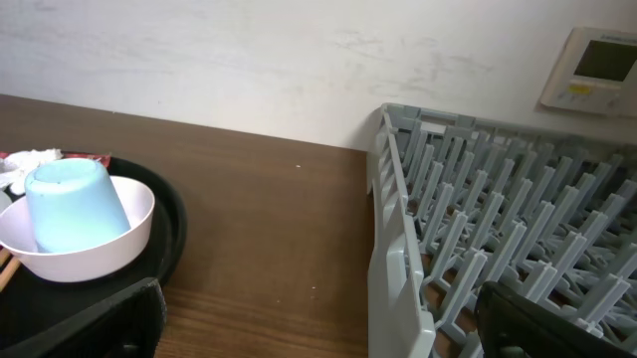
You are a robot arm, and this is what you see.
Operator: Alignment to the black tray @ (41, 302), two components please: lateral and vertical.
Robot: Roughly 22.9cm left and 13.4cm down.
Operator: Quick one: fingertip distance to the cup @ (76, 209)?
Robot: approx 26.0cm
Operator: Are the gripper fingertips closer than 45cm to the white bowl @ (90, 264)? (Y/N)
Robot: Y
